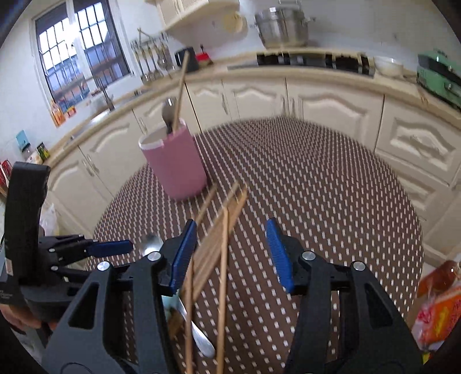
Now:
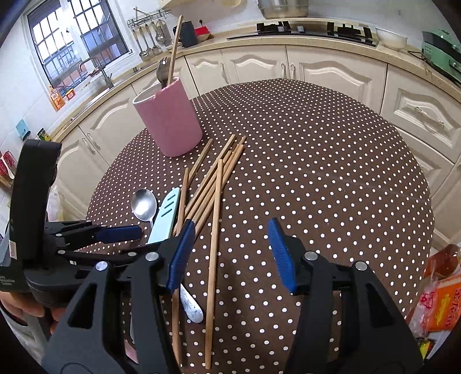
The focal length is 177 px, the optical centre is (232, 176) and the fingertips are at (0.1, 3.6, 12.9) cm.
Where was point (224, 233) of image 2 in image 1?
[232, 280]
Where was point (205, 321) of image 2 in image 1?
[217, 355]
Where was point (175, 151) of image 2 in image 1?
[179, 193]
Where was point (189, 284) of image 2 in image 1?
[201, 324]
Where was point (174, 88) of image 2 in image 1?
[181, 136]
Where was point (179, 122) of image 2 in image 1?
[186, 168]
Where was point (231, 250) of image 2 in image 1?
[239, 296]
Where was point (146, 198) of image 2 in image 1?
[155, 245]
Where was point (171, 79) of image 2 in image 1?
[177, 123]
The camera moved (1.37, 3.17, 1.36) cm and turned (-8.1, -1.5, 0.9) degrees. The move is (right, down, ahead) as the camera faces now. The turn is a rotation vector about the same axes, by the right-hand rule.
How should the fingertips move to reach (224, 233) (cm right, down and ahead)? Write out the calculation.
Same point in image 1: (232, 280)
Lens distortion: too large to triangulate
Depth by eye ≈ 17.4 cm
Right of the camera ≈ -0.8 cm
Down from the camera ≈ 5.8 cm
From the fingertips = (right, down, depth) - fingertips = (-0.8, 5.8, 17.4) - (0.1, 3.6, 12.9) = (-0.9, 2.2, 4.5) cm
Would closing now pinch that exact spot? no
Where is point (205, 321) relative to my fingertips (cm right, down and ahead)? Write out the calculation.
Same point in image 1: (217, 355)
Lens distortion: too large to triangulate
Depth by eye ≈ 11.6 cm
Right of the camera ≈ -2.4 cm
Down from the camera ≈ 12.8 cm
From the fingertips = (right, down, depth) - fingertips = (-2.4, 12.8, 11.6) - (0.1, 3.6, 12.9) = (-2.5, 9.2, -1.3) cm
Would closing now pinch that exact spot? no
